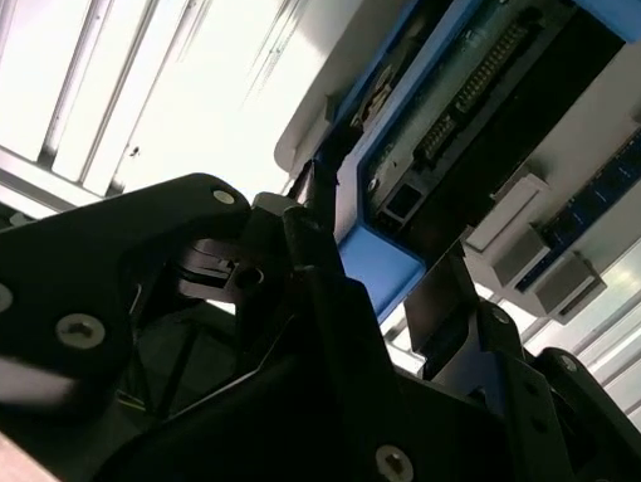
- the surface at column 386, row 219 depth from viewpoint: 12 cm
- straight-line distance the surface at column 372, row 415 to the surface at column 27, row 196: 30 cm
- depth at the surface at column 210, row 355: 139 cm
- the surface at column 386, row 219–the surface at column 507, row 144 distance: 3 cm
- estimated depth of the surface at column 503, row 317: 12 cm
